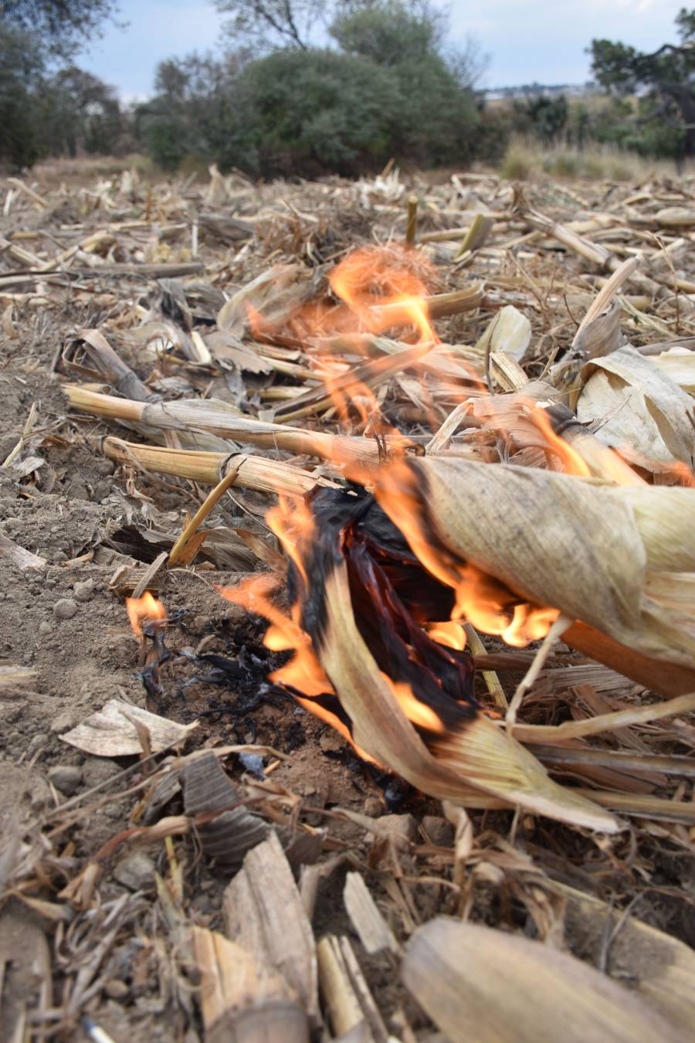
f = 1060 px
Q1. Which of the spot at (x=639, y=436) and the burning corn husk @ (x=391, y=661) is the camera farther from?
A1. the spot at (x=639, y=436)

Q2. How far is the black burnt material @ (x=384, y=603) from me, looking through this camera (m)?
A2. 0.406 m

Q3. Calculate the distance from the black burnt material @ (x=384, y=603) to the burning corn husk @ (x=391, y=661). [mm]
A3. 24 mm

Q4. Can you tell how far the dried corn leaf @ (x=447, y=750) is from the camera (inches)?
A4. 14.7 in

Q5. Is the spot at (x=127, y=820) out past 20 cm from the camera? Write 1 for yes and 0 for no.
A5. 1

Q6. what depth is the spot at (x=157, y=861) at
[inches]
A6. 14.3 in

